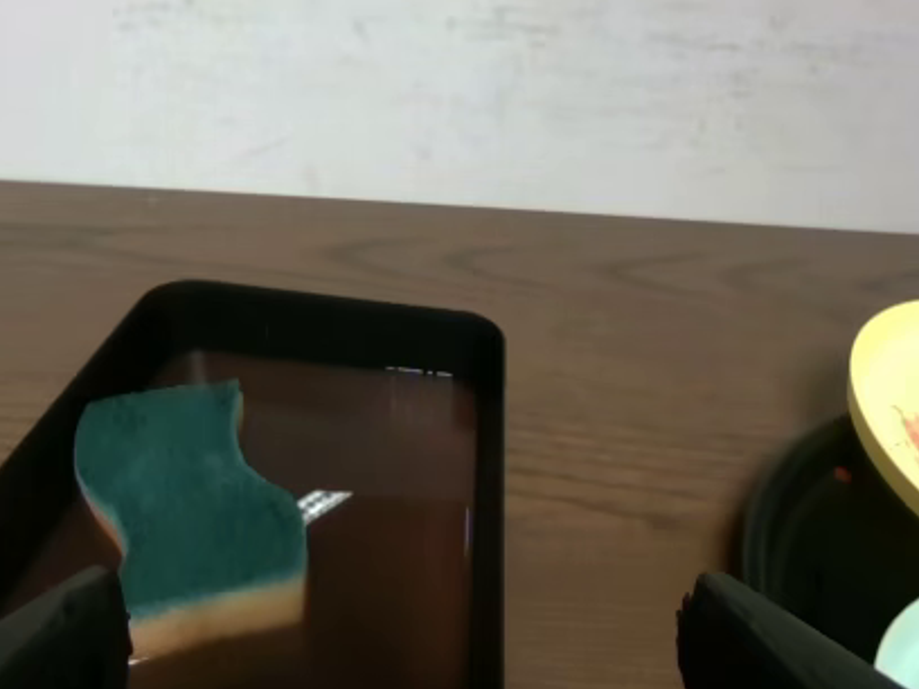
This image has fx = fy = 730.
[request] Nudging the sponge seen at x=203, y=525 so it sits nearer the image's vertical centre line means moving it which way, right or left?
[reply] Right
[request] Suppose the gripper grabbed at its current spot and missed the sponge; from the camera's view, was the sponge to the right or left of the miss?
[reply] Left
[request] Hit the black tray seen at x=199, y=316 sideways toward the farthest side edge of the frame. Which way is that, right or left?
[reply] Right
